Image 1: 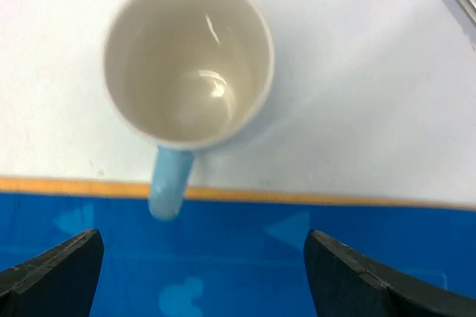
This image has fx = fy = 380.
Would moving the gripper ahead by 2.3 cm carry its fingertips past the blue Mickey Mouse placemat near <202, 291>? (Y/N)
N

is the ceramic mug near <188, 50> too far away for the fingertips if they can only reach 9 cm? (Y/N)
Y

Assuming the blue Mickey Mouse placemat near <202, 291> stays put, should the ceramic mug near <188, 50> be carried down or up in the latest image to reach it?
down

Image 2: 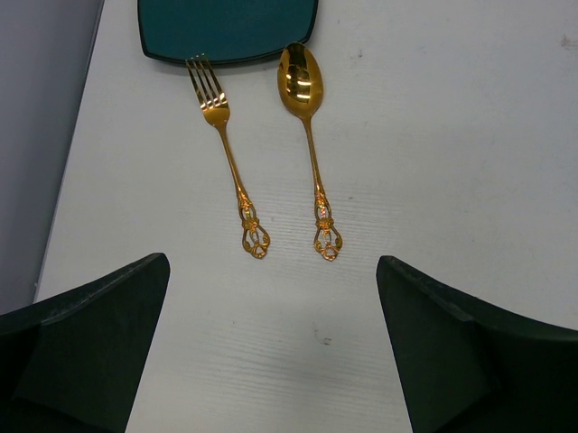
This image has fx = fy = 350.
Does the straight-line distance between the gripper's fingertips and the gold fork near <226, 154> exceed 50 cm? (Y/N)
N

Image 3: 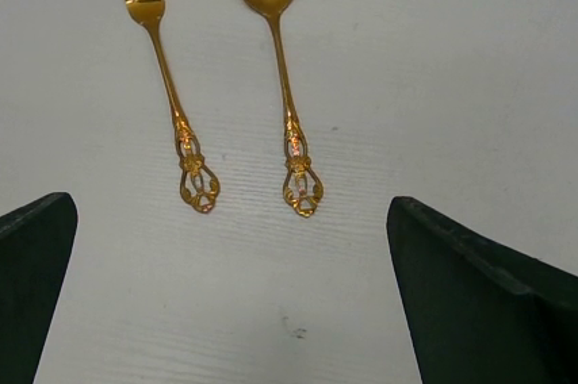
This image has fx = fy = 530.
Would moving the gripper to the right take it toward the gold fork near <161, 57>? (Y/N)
N

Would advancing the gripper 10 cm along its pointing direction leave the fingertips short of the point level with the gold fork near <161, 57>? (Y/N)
Y

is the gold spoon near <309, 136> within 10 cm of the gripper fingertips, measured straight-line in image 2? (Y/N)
N

